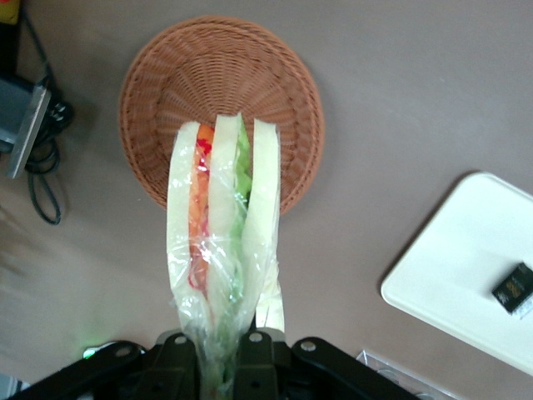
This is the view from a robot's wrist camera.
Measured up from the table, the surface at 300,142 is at 2 cm.
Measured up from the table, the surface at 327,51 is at 0 cm.
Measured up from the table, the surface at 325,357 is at 42 cm.
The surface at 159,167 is 3 cm above the table.
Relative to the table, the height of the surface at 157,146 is 2 cm.
